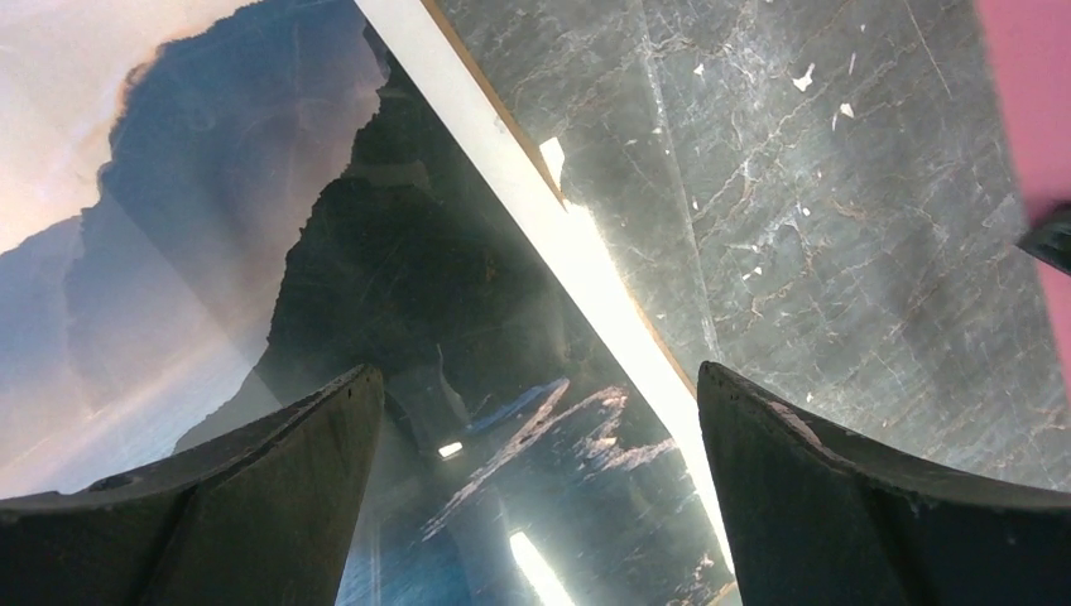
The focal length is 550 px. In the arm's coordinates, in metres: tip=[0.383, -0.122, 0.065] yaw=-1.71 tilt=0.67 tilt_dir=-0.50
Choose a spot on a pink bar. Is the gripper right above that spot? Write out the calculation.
Pink bar: pixel (1038, 110)
Where the gripper would land: (499, 320)
Gap right in the image ≈ 0.253 m
Gap up in the image ≈ 0.077 m
Image right, in the arm's axes = (cos(yaw), sin(yaw)) = (cos(-1.71), sin(-1.71)) = (-0.139, -0.990)
Image up, in the arm's axes = (-sin(yaw), cos(yaw)) = (0.990, -0.139)
Move = gap right × image right + gap up × image up = 0.253 × (-0.139, -0.990) + 0.077 × (0.990, -0.139) = (0.041, -0.261) m
New position = tip + move = (0.383, -0.122) + (0.041, -0.261) = (0.424, -0.383) m
Distance to move = √(0.041² + (-0.261)²) = 0.264 m
Lined up (within 0.02 m)? 0.264 ≥ 0.02, so no
